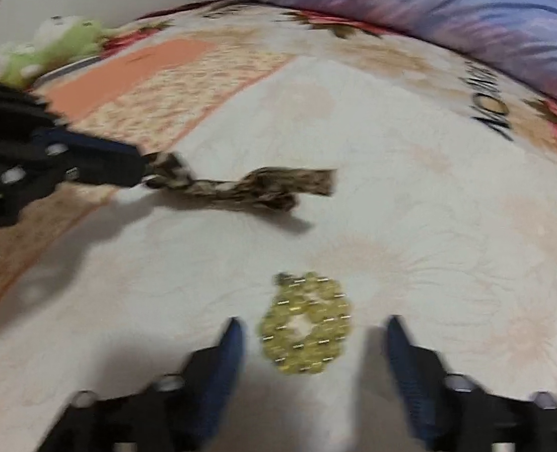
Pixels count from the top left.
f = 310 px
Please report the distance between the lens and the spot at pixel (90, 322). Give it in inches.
4.9 in
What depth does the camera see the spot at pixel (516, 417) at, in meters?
0.052 m
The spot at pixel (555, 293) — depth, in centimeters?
11.6 cm
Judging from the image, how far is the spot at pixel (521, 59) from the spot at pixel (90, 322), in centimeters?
55.8 cm
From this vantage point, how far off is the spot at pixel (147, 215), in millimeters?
165 mm
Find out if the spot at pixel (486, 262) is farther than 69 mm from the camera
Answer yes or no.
yes
